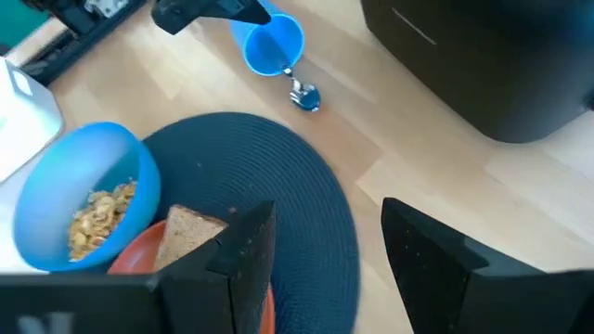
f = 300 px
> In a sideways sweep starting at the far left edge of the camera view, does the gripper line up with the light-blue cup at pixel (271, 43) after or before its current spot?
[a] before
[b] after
[a] before
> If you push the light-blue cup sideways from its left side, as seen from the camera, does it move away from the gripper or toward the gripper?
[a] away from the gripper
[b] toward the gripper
[b] toward the gripper
